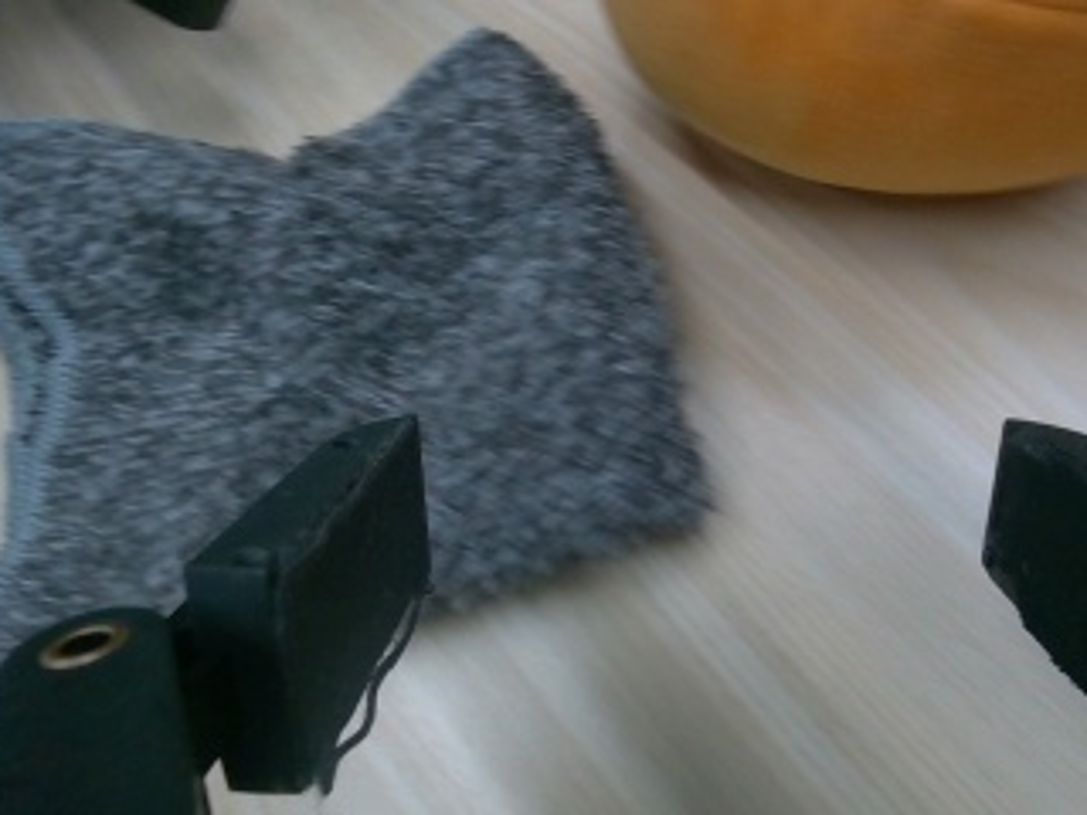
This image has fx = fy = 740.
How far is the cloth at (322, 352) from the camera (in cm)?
16.1
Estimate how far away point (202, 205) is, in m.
0.15
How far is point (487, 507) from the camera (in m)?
0.14
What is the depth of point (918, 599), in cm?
14.4
